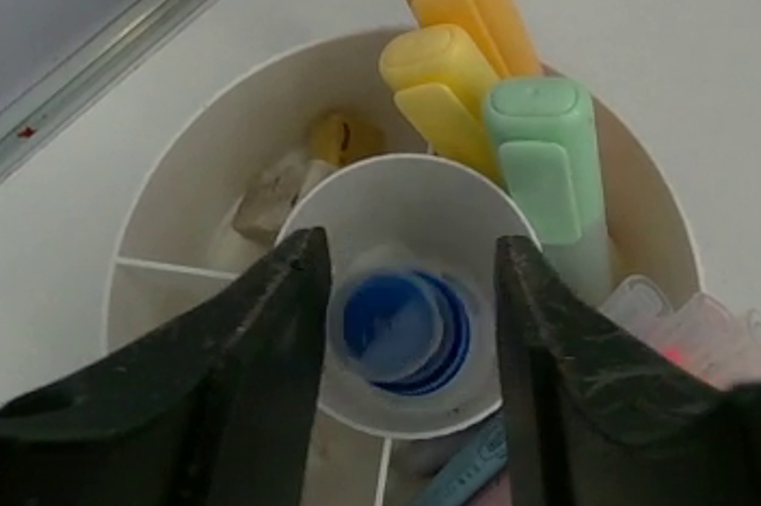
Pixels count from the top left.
The approach depth from the fingertips to the round white container near x=180, y=251 is about 0.040 meters.
Relative to the gripper, the round white container near x=180, y=251 is on the left.
